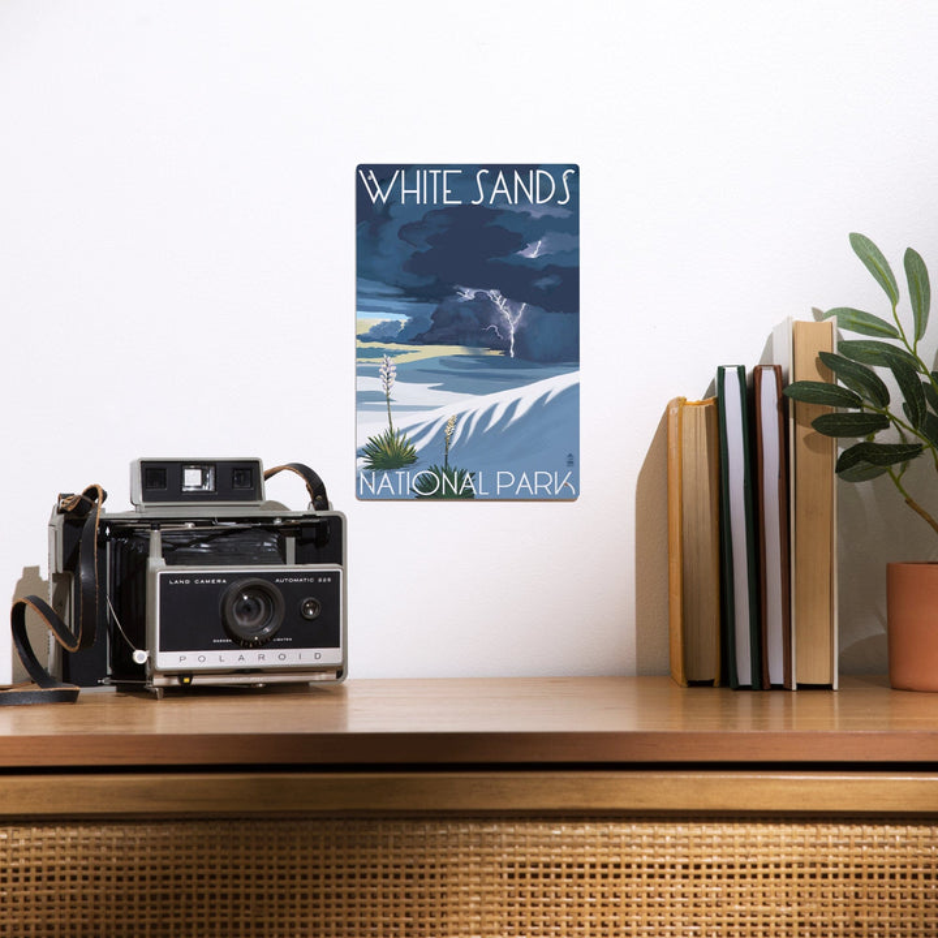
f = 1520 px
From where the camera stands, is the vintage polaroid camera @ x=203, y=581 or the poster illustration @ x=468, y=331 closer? the vintage polaroid camera
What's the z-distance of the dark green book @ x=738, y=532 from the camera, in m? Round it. roughly 1.00 m
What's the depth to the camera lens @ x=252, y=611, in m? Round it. roughly 0.96 m
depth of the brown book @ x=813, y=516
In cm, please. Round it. roughly 99 cm
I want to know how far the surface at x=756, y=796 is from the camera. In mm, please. roughly 839 mm
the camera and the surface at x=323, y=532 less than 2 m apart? yes
